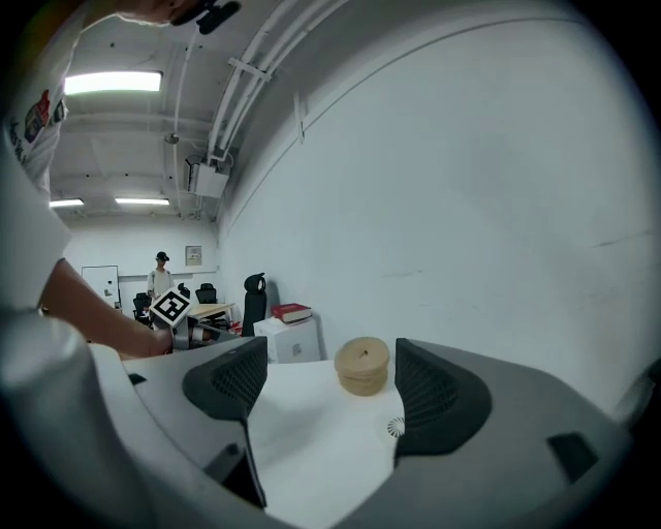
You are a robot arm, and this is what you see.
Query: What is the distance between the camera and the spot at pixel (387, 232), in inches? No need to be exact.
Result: 23 in from the camera.
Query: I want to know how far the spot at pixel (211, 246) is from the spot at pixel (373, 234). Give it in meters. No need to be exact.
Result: They're about 5.22 m apart.
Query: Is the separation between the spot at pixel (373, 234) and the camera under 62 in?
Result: yes
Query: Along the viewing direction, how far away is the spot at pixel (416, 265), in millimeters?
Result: It's roughly 517 mm from the lens.
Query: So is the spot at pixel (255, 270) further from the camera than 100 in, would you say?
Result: no
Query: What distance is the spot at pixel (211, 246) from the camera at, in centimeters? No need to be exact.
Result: That's 417 cm.
